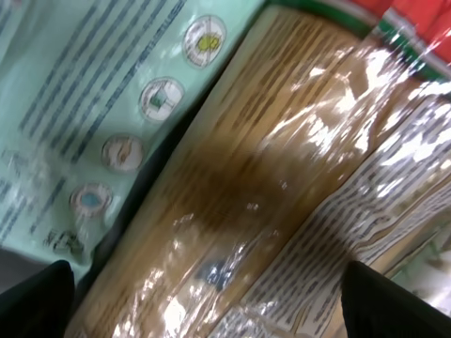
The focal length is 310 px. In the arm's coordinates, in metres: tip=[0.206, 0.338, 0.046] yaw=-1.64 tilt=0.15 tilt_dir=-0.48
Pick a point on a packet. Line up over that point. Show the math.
Packet: pixel (73, 101)
Spot straight below the gripper: (200, 278)
Error right in the image ≈ -0.035 m
Error up in the image ≈ 0.053 m
Image right, in the arm's axes = (cos(yaw), sin(yaw)) = (cos(-1.64), sin(-1.64)) = (-0.069, -0.998)
Image up, in the arm's axes = (-sin(yaw), cos(yaw)) = (0.998, -0.069)
Move = error right × image right + error up × image up = -0.035 × (-0.069, -0.998) + 0.053 × (0.998, -0.069) = (0.055, 0.031) m
Goal = tip + move = (0.206, 0.338) + (0.055, 0.031) = (0.261, 0.369) m
Distance to move = √(0.055² + 0.031²) = 0.063 m
Already lined up (within 0.02 m)? 0.063 ≥ 0.02, so no
